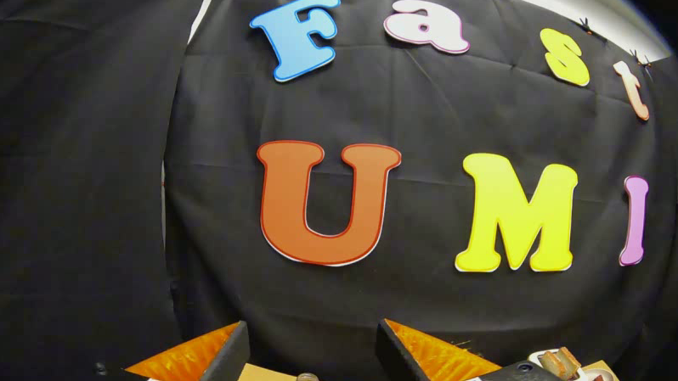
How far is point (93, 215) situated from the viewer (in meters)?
0.38

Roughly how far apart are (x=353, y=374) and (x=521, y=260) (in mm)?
486

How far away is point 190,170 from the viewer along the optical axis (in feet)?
1.88

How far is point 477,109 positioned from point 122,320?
0.97 m

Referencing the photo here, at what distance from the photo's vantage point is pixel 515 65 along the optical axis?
1.669ft

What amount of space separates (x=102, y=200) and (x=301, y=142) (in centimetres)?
45.8

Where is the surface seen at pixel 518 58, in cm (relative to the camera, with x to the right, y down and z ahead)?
(47.1, -39.9, 50.8)

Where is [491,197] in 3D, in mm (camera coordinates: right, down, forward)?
(315, 10, 497)

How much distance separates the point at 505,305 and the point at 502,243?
0.17m

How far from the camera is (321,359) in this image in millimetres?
508

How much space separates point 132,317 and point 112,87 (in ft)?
2.00

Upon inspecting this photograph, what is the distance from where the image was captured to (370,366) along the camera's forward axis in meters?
0.50

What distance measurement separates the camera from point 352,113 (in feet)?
1.81

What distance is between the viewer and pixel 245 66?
594 millimetres

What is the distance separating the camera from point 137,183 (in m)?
0.49

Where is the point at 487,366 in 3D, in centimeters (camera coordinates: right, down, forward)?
(6.3, 7.9, 7.5)

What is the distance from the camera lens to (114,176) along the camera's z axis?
1.422 feet

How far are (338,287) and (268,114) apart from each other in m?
0.45
